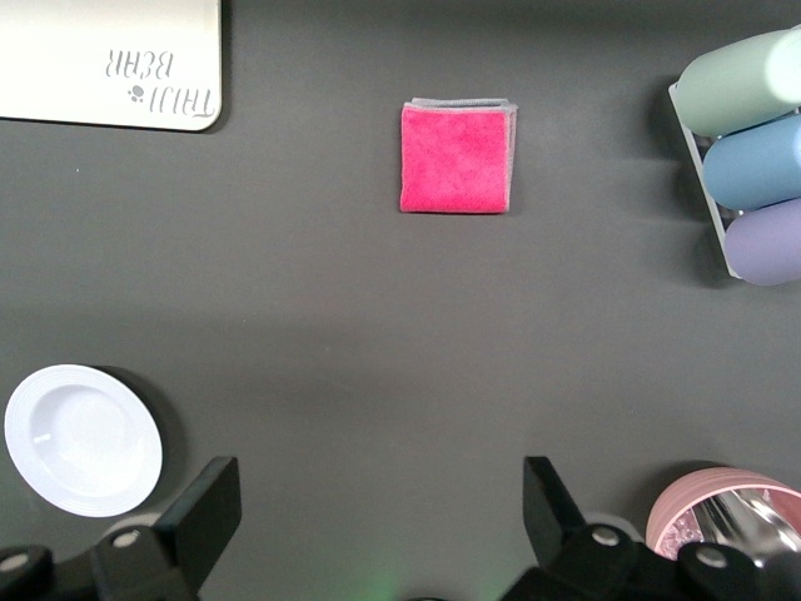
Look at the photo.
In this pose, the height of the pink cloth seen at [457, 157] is 1.8cm.
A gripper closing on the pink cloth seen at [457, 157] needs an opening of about 12.0cm.
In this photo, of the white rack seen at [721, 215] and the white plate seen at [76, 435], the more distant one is the white plate.
